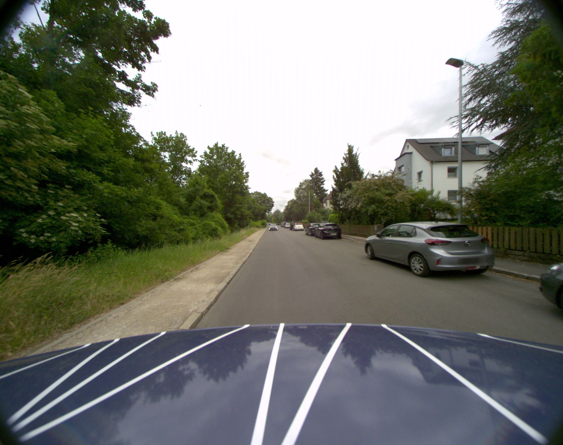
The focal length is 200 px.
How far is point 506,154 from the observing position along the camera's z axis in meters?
9.54

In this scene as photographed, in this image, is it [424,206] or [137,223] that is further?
[424,206]

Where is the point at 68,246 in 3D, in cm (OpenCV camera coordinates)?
(-534, 53, 494)

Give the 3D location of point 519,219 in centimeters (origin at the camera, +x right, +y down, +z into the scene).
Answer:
(802, -18, 670)

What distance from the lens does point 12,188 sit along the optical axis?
3.89 metres

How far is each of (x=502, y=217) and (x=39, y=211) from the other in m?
13.8

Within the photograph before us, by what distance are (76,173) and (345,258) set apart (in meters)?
9.58

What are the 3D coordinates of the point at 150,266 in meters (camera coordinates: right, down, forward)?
(-3.69, 1.18, 5.53)

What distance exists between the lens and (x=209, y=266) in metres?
7.63

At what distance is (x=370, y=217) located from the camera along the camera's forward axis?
613 inches

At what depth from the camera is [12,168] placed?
4.00 meters

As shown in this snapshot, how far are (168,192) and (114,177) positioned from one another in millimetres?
13171

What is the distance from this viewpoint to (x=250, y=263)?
8434mm

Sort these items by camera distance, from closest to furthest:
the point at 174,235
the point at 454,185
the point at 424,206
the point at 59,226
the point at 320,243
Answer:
the point at 59,226, the point at 174,235, the point at 320,243, the point at 424,206, the point at 454,185

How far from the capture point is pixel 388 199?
46.1 feet

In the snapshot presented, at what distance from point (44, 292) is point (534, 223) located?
1249 cm

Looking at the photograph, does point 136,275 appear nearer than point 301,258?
Yes

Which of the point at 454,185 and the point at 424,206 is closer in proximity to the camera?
the point at 424,206

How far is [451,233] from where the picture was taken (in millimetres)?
5091

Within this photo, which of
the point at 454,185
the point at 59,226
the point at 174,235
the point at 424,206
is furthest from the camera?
the point at 454,185

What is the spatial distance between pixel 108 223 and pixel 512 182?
16.5 metres

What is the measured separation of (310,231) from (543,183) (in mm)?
16522

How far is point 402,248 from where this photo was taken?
5727mm
